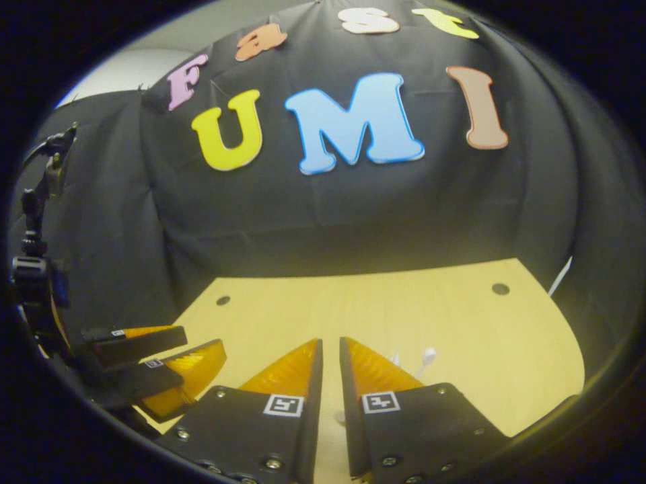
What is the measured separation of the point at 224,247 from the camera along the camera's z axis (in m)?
0.788

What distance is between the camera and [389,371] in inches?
3.60

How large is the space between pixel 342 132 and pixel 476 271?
0.574 metres

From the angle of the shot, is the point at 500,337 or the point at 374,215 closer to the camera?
the point at 500,337

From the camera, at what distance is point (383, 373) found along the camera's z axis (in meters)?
0.090

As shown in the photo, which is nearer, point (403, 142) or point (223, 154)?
point (403, 142)

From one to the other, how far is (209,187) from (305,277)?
19.78 inches

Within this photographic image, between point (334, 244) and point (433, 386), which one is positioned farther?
point (334, 244)

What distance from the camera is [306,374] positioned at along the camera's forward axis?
0.094 meters

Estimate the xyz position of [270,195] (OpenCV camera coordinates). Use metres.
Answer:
(-0.164, -0.162, 0.641)

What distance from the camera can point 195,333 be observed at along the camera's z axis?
0.510 metres

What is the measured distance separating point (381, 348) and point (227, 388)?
384mm

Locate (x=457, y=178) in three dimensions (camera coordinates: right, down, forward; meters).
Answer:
(0.355, -0.195, 0.473)

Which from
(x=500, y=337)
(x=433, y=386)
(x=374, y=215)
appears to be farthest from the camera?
(x=374, y=215)

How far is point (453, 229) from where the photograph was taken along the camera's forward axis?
0.541m

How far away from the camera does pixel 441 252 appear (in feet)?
1.910

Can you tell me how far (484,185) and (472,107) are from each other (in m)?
0.252

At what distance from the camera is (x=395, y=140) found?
468 mm

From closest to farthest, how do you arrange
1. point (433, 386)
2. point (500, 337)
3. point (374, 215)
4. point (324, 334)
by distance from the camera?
point (433, 386) < point (500, 337) < point (324, 334) < point (374, 215)

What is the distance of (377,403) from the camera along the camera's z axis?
0.196 feet

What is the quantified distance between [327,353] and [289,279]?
1.199ft

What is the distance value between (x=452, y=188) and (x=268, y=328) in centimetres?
63.8

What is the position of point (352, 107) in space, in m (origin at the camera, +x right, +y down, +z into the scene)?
(0.074, -0.396, 0.453)
